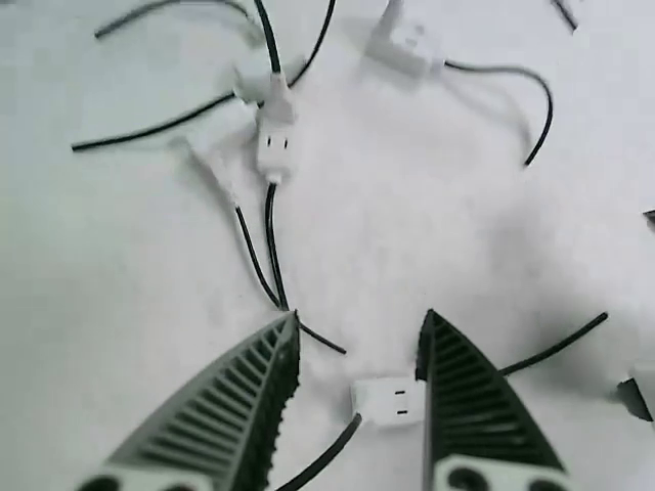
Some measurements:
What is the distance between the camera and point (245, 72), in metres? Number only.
0.34
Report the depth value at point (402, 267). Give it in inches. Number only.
13
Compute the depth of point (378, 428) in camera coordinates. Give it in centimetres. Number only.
31
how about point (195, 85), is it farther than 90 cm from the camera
no
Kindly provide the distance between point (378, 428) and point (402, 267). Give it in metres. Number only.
0.11
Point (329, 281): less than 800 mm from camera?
yes
